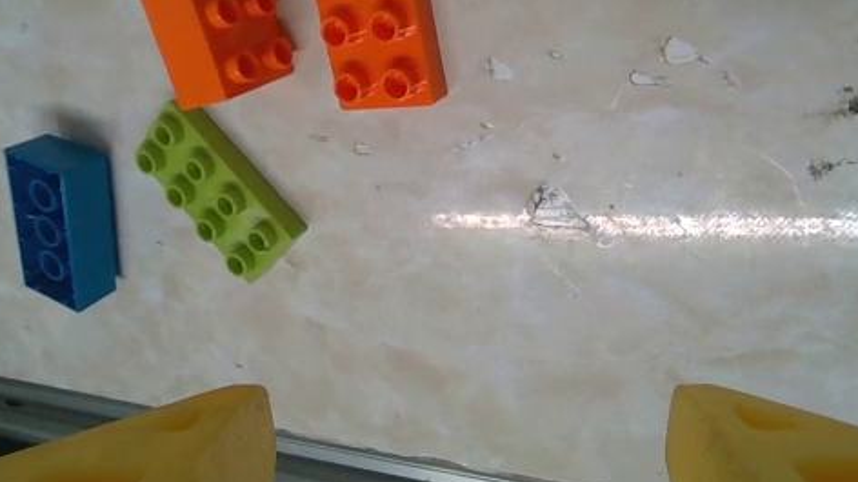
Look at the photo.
What is the real-world size of the blue lego near (59, 220) at its longest (m)? Tell me briefly. Around 0.069 m long.
How much is the width of the blue lego near (59, 220) (m)? Tell me briefly. I'd put it at 0.040 m.
How long is the green lego near (220, 191) at its longest point (m)? Tell me briefly. Somewhere around 0.062 m.
distance from camera to the table near (469, 370) (m)? Tell me briefly. 0.239 m or so.
Tell me how far into the scene the green lego near (220, 191) sits, measured from the camera. Answer in m. Tell me briefly. Depth: 0.240 m.
